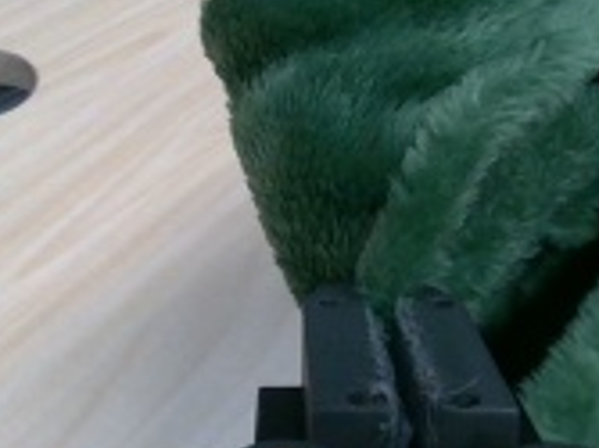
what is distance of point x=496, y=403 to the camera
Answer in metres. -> It's about 0.075 m away.
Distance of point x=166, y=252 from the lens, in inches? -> Looks like 10.7 in.
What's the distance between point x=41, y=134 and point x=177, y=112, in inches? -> approx 2.1 in
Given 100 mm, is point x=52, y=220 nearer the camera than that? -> No.
